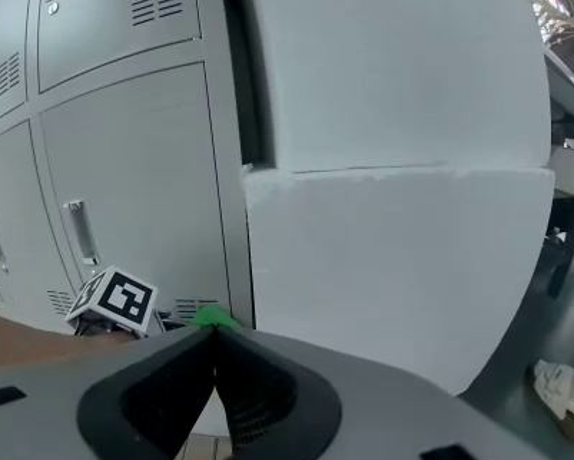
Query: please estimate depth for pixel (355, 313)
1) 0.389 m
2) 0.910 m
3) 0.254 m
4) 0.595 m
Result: 3
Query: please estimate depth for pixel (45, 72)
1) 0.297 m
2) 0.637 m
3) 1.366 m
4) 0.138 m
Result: 4
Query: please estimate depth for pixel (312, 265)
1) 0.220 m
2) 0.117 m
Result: 1
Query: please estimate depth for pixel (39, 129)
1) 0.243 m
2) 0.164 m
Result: 2
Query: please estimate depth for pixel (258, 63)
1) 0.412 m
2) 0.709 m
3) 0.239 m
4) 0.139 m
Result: 3
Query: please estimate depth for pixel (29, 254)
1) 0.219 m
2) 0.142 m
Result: 1
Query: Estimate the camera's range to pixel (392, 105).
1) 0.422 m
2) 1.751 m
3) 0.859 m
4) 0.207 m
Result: 4
